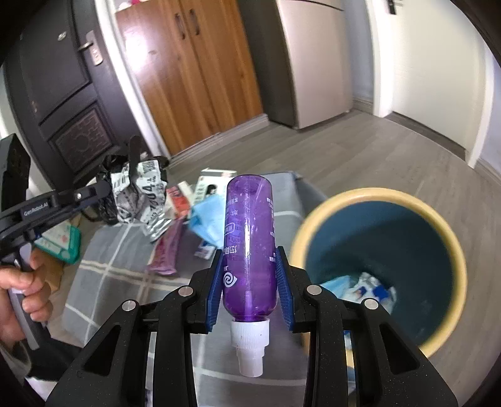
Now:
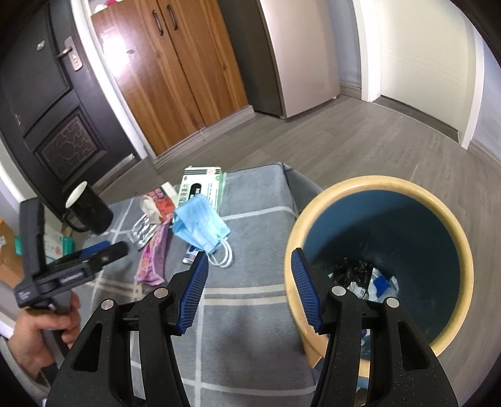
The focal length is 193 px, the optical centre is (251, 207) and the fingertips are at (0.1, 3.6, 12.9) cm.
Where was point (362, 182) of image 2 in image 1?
[365, 193]
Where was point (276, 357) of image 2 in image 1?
[278, 348]
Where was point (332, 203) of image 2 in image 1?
[336, 211]
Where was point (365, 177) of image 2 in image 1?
[368, 189]
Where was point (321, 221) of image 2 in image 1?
[325, 227]
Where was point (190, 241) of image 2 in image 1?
[204, 237]
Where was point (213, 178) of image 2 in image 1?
[228, 181]
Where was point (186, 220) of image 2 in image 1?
[202, 217]
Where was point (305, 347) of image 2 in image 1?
[303, 340]
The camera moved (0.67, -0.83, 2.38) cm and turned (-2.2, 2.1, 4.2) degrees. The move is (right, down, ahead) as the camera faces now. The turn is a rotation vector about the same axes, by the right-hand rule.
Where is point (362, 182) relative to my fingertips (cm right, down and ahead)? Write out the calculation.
In image 1: (365, 193)
Lens distortion: too large to triangulate
Depth ≈ 23.8 cm
Right of the camera ≈ 15.7 cm
Down from the camera ≈ -3.4 cm
Offset = (right, down, depth) − fingertips = (15.7, -3.4, 23.8) − (0.1, 3.6, 12.9) = (15.6, -7.0, 10.9) cm
Would the fingertips close on that exact spot? no
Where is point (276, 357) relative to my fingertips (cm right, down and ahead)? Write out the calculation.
In image 1: (278, 348)
Lens distortion: too large to triangulate
Depth ≈ 15.4 cm
Right of the camera ≈ 2.6 cm
Down from the camera ≈ 15.6 cm
Offset = (right, down, depth) − fingertips = (2.6, 15.6, 15.4) − (0.1, 3.6, 12.9) = (2.5, 12.0, 2.5) cm
Would the fingertips close on that exact spot? no
